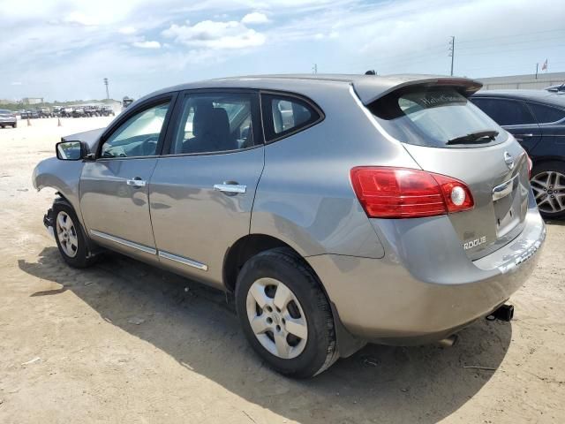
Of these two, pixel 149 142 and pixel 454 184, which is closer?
pixel 454 184

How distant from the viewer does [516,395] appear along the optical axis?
278cm

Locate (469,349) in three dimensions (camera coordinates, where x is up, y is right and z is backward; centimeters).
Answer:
(-93, 126, -327)

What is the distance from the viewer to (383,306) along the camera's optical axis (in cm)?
246

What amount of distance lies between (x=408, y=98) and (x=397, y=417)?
1.80 metres

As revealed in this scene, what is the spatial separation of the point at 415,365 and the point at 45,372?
243 cm

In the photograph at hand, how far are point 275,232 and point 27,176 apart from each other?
10.3 meters

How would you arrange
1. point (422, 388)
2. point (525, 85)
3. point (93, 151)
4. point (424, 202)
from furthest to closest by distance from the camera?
point (525, 85) → point (93, 151) → point (422, 388) → point (424, 202)

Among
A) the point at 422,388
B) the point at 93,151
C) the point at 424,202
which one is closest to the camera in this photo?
the point at 424,202

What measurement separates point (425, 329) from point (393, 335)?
6.8 inches

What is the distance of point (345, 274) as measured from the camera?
2523mm

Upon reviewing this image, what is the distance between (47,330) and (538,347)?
359 centimetres

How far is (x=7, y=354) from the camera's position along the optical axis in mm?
3438

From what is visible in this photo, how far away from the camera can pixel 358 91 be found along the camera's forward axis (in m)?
2.77

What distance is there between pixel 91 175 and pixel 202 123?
146 cm

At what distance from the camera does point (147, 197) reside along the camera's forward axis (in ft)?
12.1

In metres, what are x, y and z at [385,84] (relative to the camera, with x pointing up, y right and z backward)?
(0.73, 0.59, -2.76)

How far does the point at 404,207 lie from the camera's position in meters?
2.37

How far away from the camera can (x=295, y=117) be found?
293cm

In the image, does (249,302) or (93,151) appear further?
(93,151)

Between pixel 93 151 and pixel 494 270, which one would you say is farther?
pixel 93 151

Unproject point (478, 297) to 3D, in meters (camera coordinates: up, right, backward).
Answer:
(-0.44, 1.01, -2.49)

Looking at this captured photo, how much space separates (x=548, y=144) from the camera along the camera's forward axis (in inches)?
244
